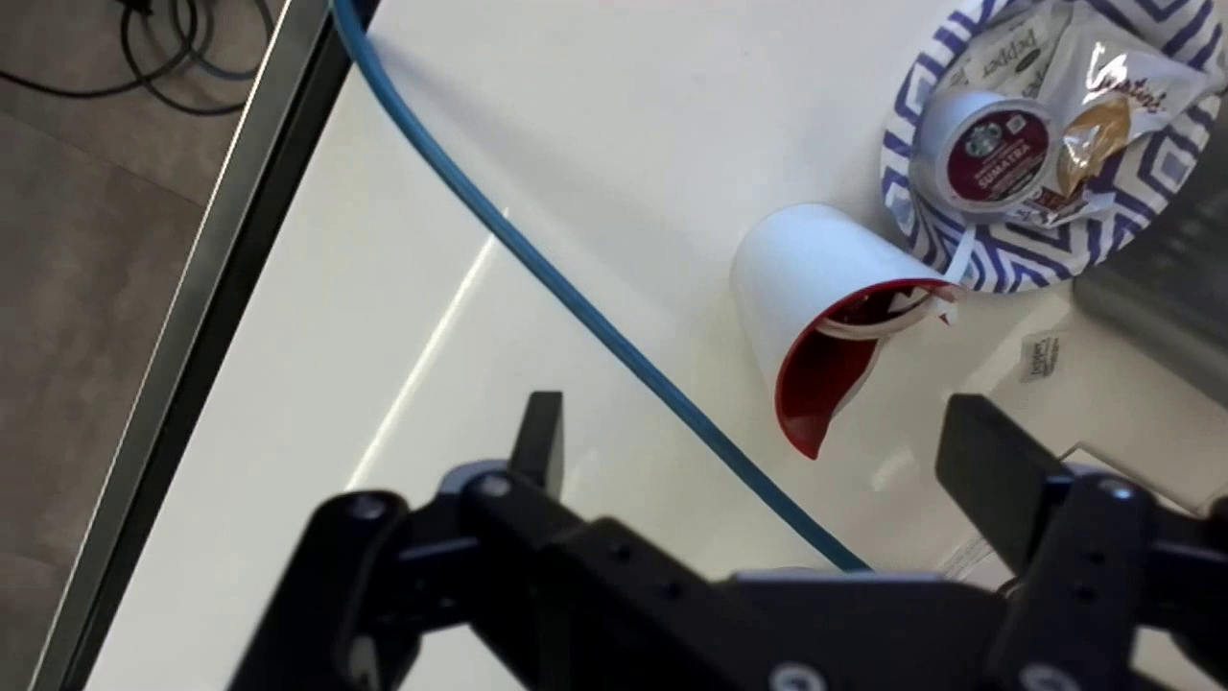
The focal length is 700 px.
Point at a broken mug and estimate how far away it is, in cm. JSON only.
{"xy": [802, 259], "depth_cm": 29.2}
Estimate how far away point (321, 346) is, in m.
0.36
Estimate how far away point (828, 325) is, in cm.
27.9
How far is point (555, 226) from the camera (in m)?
0.34
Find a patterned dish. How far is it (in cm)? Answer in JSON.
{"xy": [1146, 193], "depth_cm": 31.6}
